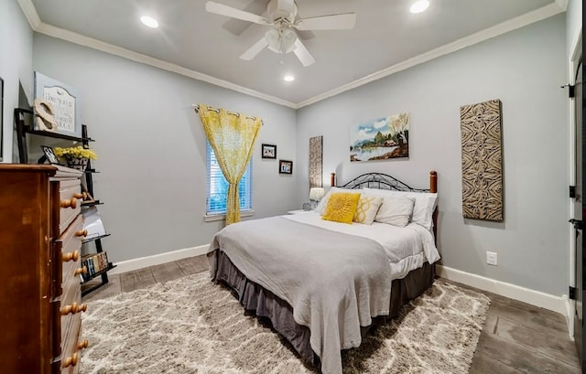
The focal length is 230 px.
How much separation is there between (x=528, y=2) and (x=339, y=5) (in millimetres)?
1692

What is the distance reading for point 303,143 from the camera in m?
4.73

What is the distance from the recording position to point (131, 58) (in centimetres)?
294

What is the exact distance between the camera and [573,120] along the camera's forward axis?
73.4 inches

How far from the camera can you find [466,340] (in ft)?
5.56

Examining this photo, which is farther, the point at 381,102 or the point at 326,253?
the point at 381,102

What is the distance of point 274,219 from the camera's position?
8.86ft

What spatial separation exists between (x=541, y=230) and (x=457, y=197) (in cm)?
73

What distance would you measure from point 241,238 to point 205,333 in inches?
31.2

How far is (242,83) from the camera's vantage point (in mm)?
3818

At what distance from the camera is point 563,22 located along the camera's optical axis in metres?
2.06

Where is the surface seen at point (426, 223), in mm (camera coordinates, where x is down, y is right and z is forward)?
(409, 1489, 2537)

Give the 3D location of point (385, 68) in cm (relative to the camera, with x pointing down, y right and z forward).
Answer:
(-170, 133, 325)

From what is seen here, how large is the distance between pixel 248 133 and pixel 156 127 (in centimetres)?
143

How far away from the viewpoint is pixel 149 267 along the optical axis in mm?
3041

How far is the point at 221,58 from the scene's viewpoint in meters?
3.05

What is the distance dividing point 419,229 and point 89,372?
9.46ft

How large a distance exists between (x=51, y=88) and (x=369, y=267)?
3.35 m

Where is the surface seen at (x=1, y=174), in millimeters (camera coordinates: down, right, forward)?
(-37, -832, 648)

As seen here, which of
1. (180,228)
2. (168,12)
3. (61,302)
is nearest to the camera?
(61,302)

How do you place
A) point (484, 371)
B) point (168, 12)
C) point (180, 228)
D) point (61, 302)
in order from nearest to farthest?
1. point (61, 302)
2. point (484, 371)
3. point (168, 12)
4. point (180, 228)

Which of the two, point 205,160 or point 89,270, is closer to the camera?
point 89,270

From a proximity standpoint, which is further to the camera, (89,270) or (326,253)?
(89,270)
